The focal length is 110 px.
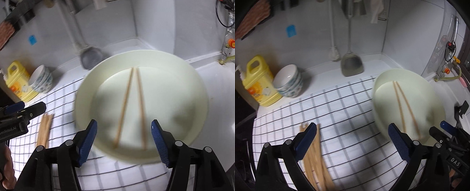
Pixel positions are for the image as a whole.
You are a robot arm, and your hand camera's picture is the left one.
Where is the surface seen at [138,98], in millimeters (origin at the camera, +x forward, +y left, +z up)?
(256, -52, -7)

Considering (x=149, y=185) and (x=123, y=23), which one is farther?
(x=123, y=23)

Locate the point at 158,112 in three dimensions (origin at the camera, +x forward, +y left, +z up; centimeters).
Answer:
(22.0, -9.1, -3.8)

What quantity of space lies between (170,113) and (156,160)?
119 millimetres

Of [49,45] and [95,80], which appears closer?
[95,80]

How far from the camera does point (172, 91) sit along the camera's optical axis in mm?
243

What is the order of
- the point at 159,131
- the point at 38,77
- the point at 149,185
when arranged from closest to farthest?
the point at 159,131 → the point at 149,185 → the point at 38,77

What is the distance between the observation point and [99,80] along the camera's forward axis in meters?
0.308

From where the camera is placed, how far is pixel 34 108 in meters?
0.122

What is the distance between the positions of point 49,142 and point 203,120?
1.298 ft

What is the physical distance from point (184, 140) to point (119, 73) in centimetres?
25.6

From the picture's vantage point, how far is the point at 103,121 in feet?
0.795

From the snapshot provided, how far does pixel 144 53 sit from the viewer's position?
29.2 cm

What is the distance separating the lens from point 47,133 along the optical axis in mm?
280

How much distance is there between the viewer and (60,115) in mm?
317

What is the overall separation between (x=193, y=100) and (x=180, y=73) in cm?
8.5

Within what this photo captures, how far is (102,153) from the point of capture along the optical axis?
14.6 centimetres
